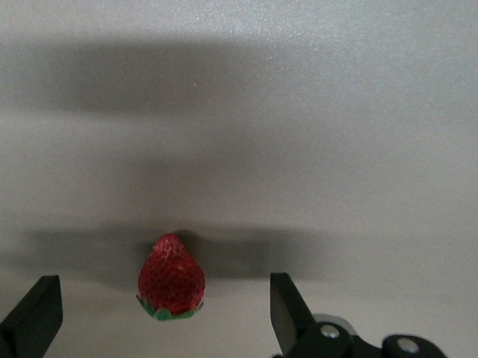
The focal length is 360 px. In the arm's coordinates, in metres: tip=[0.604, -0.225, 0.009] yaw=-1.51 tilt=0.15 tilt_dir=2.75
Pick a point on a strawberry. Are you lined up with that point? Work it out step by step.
Strawberry: pixel (172, 285)
Spot straight below the gripper: (166, 280)
Error right in the image ≈ 0.003 m
Error up in the image ≈ 0.002 m
Image right, in the arm's axes = (cos(yaw), sin(yaw)) = (cos(-1.51), sin(-1.51)) = (0.061, -0.998)
Image up, in the arm's axes = (-sin(yaw), cos(yaw)) = (0.998, 0.061)
Move = error right × image right + error up × image up = 0.003 × (0.061, -0.998) + 0.002 × (0.998, 0.061) = (0.002, -0.003) m
Target = tip + move = (0.604, -0.225) + (0.002, -0.003) = (0.606, -0.228) m
Distance to move = √(0.002² + (-0.003)²) = 0.004 m
Lined up (within 0.02 m)? 0.004 < 0.02, so yes
